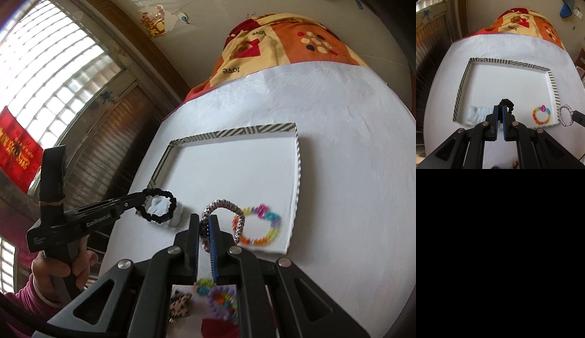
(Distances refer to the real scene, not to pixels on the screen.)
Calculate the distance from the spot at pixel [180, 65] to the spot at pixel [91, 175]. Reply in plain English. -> Measured in 3D, the distance from the spot at pixel [180, 65] to the spot at pixel [91, 175] is 68.7cm.
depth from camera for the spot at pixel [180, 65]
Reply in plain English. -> The spot at pixel [180, 65] is at a depth of 68.7cm.
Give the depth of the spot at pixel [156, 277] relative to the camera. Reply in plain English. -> The z-distance from the camera to the spot at pixel [156, 277] is 5.5cm.
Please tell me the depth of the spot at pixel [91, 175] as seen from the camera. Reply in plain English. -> The camera sees the spot at pixel [91, 175] at a depth of 47.6cm.
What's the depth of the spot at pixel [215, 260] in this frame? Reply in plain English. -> The spot at pixel [215, 260] appears at a camera distance of 7.2cm.
